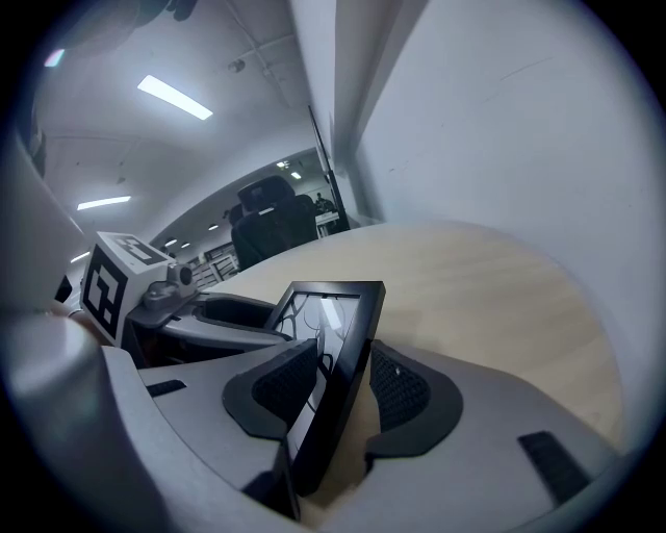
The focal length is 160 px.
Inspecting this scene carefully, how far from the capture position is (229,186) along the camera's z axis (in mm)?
2816

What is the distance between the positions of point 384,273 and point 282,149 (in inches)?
129.95

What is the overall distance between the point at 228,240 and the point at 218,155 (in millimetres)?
1950

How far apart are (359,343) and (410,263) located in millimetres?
213

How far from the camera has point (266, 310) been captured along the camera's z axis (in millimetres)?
173

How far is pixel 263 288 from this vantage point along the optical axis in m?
0.394

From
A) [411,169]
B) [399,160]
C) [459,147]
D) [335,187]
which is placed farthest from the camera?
[335,187]

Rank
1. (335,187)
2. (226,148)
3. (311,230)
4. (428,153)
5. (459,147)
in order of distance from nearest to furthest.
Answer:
(459,147) → (428,153) → (311,230) → (335,187) → (226,148)

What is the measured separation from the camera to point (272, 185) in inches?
30.29

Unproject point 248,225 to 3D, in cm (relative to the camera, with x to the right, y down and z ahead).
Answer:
(-51.5, -23.1, 82.9)

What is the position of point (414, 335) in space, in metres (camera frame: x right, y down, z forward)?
(0.076, 0.069, 0.136)

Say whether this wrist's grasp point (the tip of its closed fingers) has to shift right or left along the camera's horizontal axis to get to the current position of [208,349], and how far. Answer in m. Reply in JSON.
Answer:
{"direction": "left", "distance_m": 0.076}

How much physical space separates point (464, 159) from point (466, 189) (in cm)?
7.8

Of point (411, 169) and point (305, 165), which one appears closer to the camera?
point (411, 169)

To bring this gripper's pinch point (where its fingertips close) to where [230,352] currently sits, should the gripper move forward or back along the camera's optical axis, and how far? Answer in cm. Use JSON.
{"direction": "back", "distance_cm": 2.2}

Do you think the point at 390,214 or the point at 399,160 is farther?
the point at 390,214

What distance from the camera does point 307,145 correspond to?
8.121 feet

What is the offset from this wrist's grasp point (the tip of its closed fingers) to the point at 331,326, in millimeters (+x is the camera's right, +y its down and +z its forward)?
(3, -6, 8)

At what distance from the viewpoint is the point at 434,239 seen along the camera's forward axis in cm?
33.2

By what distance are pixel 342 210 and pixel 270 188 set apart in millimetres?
537

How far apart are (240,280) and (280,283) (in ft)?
0.943

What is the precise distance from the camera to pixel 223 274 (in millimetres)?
3514

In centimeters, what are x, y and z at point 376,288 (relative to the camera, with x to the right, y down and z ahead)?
(2.9, 1.8, 11.5)

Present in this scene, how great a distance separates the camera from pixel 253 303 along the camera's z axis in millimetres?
172

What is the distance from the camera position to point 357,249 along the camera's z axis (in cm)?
45.0

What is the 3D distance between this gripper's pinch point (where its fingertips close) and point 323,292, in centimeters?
4.0

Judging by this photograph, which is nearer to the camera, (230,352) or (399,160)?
(230,352)
